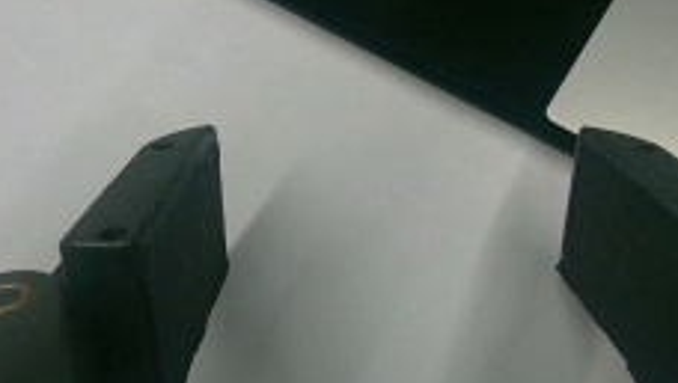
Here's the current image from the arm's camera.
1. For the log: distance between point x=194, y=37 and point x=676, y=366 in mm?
103 millimeters
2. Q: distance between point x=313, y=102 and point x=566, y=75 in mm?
49 millimeters
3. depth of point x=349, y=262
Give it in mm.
108 millimeters
